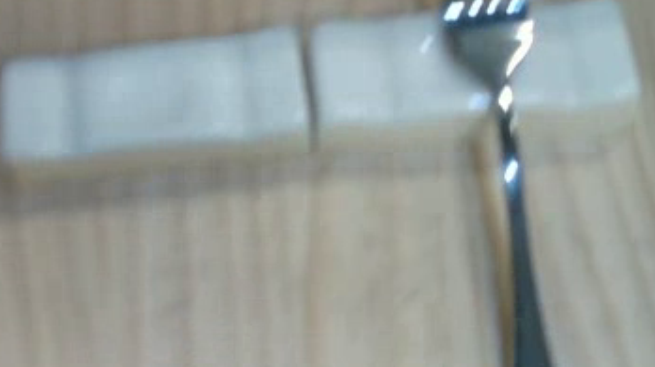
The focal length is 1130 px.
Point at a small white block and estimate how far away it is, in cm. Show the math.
Position in the image: (160, 102)
Edges: (0, 118), (304, 87)
Apparent size = √((304 - 0)² + (118 - 87)²) = 306 px
True size ≈ 10.4 cm
Distance from the camera = focal length · true size / apparent size = 1130 · 10.4 / 306 = 38.4 cm
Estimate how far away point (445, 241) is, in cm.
38.3
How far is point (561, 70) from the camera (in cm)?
37.7
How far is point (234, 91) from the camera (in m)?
0.385
